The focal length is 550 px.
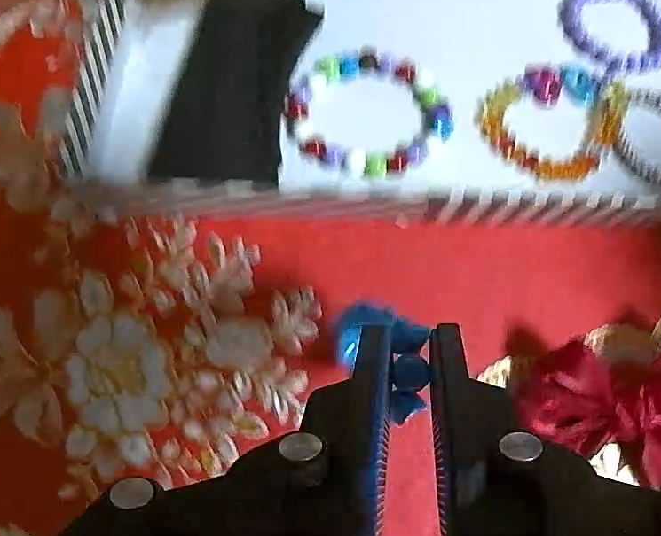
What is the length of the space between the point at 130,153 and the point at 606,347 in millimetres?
228

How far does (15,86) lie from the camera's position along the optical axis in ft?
0.804

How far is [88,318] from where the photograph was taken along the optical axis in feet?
0.714

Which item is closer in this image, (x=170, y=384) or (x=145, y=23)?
(x=170, y=384)

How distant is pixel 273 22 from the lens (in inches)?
8.85

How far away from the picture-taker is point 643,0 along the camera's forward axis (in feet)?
0.842

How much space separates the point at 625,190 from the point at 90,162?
0.243 m

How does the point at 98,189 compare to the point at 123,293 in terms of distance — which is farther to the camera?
the point at 123,293

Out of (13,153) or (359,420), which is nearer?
(359,420)

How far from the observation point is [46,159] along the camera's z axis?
235 millimetres

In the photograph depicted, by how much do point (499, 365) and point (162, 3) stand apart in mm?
233

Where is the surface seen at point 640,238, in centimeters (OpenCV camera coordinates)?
(14.4, -1.1, 22.6)

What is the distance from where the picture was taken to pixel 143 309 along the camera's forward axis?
0.219 metres

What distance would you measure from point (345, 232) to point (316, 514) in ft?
0.527

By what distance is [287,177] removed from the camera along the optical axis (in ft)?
0.751

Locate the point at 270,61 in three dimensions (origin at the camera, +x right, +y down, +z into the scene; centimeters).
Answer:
(-2.8, -8.8, 22.2)

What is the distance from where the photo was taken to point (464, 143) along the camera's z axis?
23.3 cm

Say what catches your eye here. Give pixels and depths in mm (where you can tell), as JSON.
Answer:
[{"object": "striped tray", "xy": [589, 212], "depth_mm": 205}, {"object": "blue bead bracelet", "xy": [357, 336]}, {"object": "black cloth", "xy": [235, 84], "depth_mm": 209}, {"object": "dark red satin bow", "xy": [625, 398], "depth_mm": 189}, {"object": "multicolour bead bracelet", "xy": [367, 120]}]
